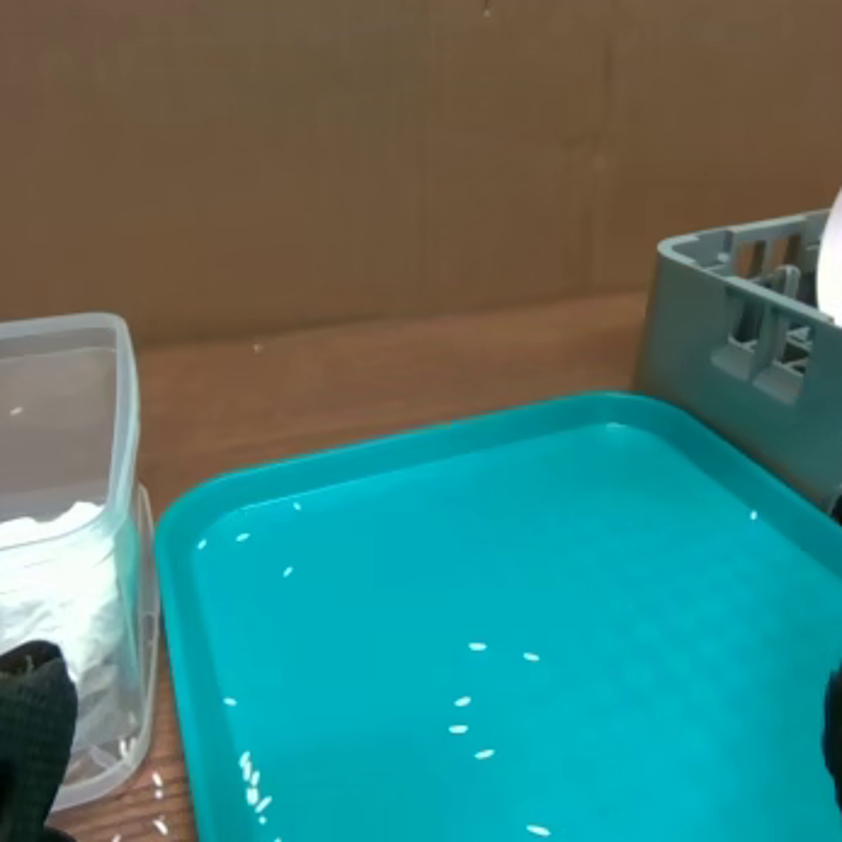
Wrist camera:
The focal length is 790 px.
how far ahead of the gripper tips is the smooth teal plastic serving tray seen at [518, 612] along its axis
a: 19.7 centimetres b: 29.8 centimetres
a
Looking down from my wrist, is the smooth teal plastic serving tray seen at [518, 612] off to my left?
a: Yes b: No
b
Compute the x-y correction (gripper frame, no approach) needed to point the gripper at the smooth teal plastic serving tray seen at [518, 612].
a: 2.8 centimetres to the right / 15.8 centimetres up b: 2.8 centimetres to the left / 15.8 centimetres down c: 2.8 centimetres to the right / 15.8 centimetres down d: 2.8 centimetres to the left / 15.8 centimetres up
c
